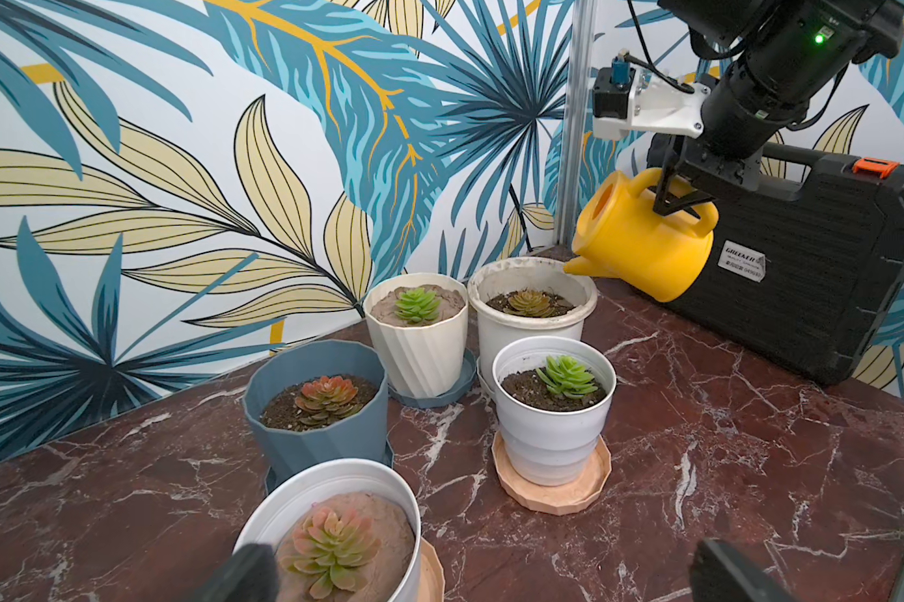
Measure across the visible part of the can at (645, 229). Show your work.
Physical size ≈ 13.8 cm
Edges: (583, 209), (710, 251)
Size in the image = √((710 - 583)² + (251 - 209)²) = 134 px
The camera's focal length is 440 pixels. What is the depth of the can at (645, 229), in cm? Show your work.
Depth = focal length · physical size / size in the image = 440 · 13.8 / 134 = 45.3 cm
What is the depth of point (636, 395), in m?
0.62
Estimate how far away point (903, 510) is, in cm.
47.3
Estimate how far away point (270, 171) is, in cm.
61.4
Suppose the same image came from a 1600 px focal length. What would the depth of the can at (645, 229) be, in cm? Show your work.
Depth = focal length · physical size / size in the image = 1600 · 13.8 / 134 = 164.8 cm
